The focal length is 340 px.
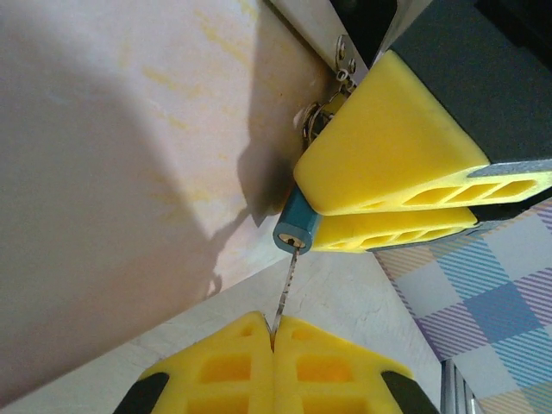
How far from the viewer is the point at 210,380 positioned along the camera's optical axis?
0.072 m

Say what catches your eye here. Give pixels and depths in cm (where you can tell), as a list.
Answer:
- key (285,289)
- padlock (296,231): 9.5 cm

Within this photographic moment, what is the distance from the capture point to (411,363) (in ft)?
1.594

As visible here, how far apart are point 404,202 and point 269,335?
4.6cm

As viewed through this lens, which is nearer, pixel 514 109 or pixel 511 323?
pixel 514 109

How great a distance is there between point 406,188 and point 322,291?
1.098ft

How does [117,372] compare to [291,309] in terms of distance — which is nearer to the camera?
[117,372]

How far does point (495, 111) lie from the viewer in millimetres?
78

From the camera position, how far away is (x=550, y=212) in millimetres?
547

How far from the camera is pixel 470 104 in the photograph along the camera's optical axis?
78 mm

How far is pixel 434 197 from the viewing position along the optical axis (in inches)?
3.27

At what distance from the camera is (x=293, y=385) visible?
60 millimetres

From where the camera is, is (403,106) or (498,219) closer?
(403,106)

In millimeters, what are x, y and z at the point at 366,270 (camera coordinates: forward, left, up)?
(538, -151, -99)

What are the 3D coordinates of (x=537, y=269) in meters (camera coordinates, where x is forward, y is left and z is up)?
(0.562, -0.447, -0.103)

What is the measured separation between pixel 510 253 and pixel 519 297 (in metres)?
0.079

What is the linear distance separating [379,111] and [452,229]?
6.0 cm

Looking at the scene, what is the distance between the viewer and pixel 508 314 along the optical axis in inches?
23.19
